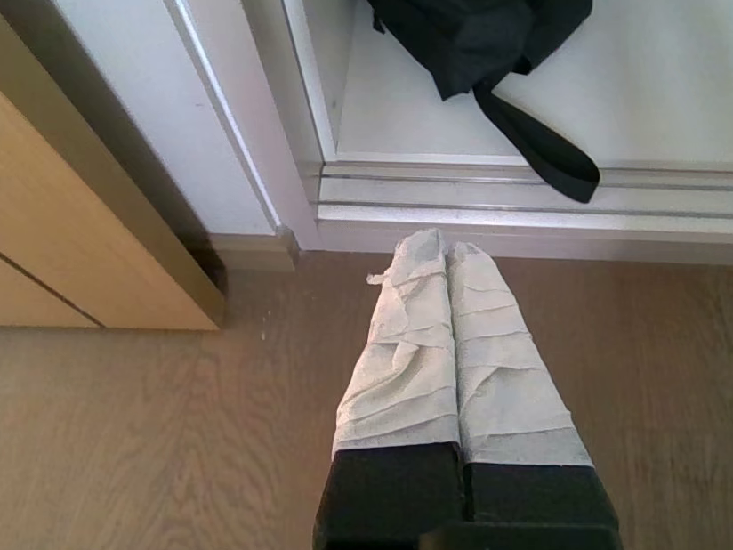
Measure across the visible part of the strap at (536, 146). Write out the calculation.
Physical span ≈ 18.9 cm
Edges: (478, 105), (595, 188)
Apparent span = √((595 − 478)² + (188 − 105)²) = 143 px
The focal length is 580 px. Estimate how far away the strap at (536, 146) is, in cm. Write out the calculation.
Depth = focal length × physical span / apparent span = 580 × 18.9 / 143 = 76.7 cm
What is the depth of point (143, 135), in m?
0.579
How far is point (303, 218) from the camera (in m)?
0.735
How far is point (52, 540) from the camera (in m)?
0.655
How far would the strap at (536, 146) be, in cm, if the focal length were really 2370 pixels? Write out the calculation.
Depth = focal length × physical span / apparent span = 2370 × 18.9 / 143 = 313.2 cm
